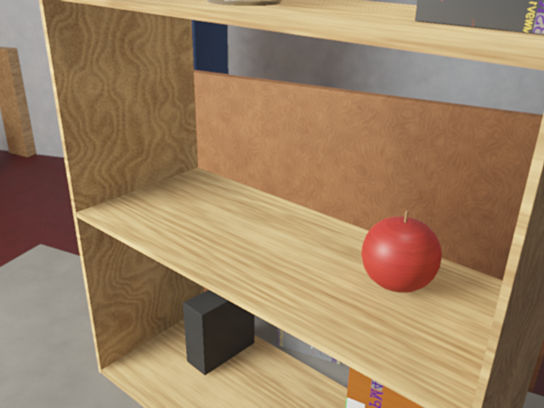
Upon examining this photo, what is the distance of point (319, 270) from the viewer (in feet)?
1.61

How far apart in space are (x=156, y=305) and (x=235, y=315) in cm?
11.8

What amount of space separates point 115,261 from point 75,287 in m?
0.25

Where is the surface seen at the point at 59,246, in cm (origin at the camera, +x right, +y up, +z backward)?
(-94.4, -18.7, -239.1)

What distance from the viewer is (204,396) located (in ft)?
2.13

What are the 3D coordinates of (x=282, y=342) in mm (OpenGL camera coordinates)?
(15, -190, -734)

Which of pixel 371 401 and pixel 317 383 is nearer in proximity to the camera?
pixel 371 401

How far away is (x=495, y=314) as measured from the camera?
0.30 metres

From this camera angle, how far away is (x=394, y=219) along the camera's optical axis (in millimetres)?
452

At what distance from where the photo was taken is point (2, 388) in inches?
26.09

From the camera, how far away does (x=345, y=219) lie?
3.452ft

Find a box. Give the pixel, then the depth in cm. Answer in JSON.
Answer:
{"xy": [215, 331], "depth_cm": 66.5}

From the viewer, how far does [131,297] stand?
689 mm

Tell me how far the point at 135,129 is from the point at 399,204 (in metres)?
0.55

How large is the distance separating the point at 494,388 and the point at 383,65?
8.130 feet

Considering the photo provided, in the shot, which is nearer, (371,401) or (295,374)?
(371,401)

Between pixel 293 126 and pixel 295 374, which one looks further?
pixel 293 126

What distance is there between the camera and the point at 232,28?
2.76m
